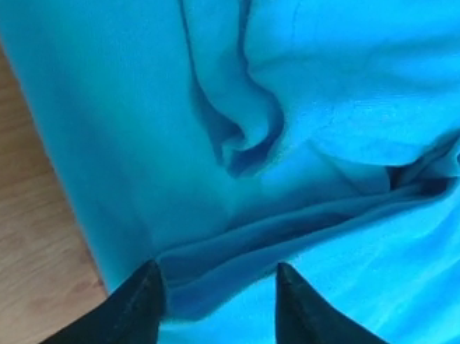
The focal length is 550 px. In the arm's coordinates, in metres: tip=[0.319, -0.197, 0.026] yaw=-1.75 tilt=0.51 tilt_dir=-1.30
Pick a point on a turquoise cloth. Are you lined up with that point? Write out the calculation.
Turquoise cloth: at (353, 74)
Where the gripper would land: (210, 272)
Gap right in the image ≈ 0.033 m
Gap up in the image ≈ 0.055 m
Image right, in the arm's axes = (cos(yaw), sin(yaw)) = (cos(-1.75), sin(-1.75)) = (-0.178, -0.984)
Image up, in the arm's axes = (-sin(yaw), cos(yaw)) = (0.984, -0.178)
Move = gap right · image right + gap up · image up = 0.033 · (-0.178, -0.984) + 0.055 · (0.984, -0.178) = (0.048, -0.042) m
Goal = tip + move = (0.319, -0.197) + (0.048, -0.042) = (0.367, -0.239) m
Length of the move = √(0.048² + (-0.042)²) = 0.064 m
Lined up (within 0.02 m)? 0.064 ≥ 0.02, so no
